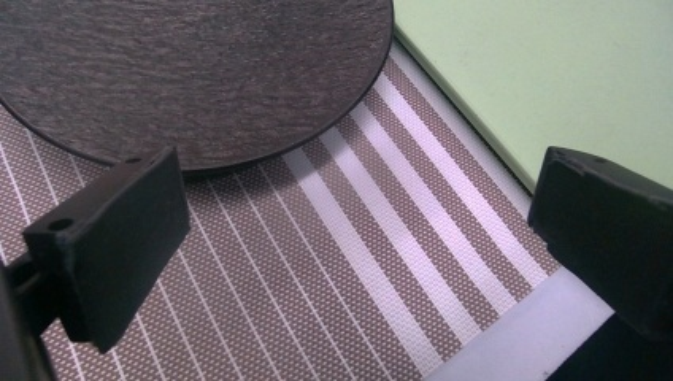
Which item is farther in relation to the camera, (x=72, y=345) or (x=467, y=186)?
(x=467, y=186)

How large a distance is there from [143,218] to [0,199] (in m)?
0.135

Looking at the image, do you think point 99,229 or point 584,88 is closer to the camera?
point 99,229

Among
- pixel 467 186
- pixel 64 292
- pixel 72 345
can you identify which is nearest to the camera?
pixel 64 292

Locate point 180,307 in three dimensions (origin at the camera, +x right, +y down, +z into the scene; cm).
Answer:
(-6.5, 4.8, 14.2)

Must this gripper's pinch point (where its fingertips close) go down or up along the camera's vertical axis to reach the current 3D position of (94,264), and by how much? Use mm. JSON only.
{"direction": "down", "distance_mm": 17}

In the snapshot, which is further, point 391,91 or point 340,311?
point 391,91

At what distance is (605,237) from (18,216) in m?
0.209

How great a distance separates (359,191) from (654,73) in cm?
21.8

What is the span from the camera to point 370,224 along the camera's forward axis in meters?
0.165

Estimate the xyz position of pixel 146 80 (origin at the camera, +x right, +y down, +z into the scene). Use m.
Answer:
(-0.095, -0.056, 0.172)

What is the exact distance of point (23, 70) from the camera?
15.7 centimetres

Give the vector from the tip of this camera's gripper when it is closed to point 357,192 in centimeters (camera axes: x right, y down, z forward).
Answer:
(0.6, 0.6, 6.3)

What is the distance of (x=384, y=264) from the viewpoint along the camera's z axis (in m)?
0.158

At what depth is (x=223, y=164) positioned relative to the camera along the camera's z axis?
0.145 meters

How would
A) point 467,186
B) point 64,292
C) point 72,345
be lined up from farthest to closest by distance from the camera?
point 467,186, point 72,345, point 64,292

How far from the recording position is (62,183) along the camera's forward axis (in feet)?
0.516

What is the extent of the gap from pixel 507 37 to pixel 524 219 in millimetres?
126

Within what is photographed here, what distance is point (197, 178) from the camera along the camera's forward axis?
0.165 meters

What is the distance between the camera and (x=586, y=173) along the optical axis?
0.072 metres

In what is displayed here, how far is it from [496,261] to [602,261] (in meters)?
0.097

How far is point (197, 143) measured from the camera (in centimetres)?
15.2

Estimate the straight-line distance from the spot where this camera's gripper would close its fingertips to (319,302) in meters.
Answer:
0.068

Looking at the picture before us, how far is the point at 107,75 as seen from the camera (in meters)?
0.169

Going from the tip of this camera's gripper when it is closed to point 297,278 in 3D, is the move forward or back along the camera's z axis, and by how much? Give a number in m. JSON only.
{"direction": "forward", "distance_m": 0.044}

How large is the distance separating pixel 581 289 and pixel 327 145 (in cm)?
14.3

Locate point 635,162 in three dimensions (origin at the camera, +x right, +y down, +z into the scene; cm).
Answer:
(17.1, -1.6, 19.6)
